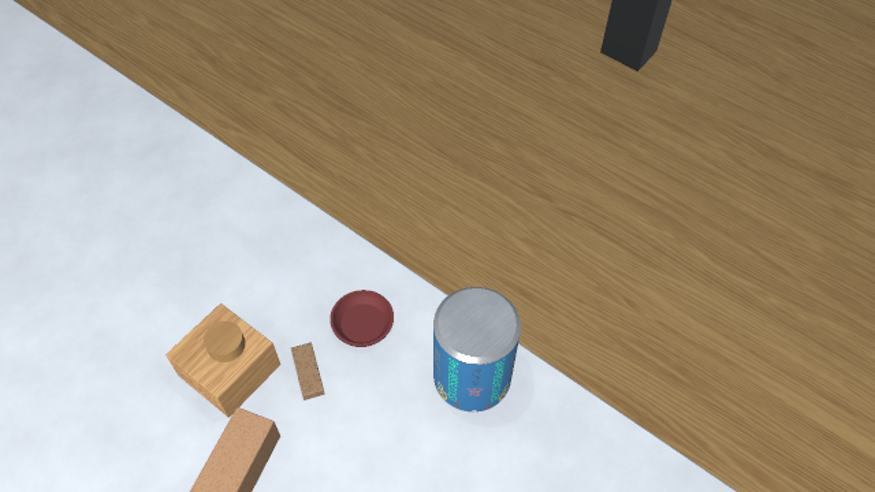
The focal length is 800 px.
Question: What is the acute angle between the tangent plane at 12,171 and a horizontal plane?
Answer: ~0°

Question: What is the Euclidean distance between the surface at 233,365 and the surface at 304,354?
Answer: ~2.8 inches

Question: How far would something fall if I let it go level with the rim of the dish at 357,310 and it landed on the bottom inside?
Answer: ~0.4 inches

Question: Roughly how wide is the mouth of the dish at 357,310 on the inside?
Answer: ~2.2 inches

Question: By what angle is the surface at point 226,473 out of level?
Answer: ~0°

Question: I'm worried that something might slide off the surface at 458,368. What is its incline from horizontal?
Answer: ~90°

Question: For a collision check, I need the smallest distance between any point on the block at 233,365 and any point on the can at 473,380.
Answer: ~5.8 inches

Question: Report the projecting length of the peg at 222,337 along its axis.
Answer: ~0.6 inches

